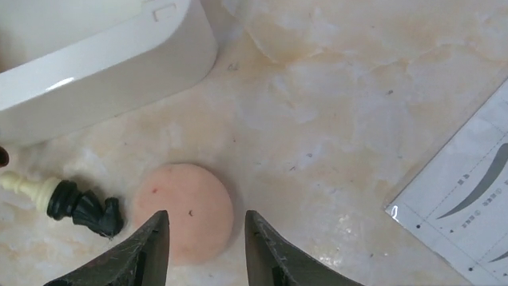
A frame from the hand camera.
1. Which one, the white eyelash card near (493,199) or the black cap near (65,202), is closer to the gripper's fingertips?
the black cap
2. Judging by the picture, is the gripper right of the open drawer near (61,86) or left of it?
right
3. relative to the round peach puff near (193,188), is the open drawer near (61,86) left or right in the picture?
left
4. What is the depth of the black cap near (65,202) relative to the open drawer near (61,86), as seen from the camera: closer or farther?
farther
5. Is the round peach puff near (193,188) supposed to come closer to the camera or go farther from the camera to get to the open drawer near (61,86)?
closer
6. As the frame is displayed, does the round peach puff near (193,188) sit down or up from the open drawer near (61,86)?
down
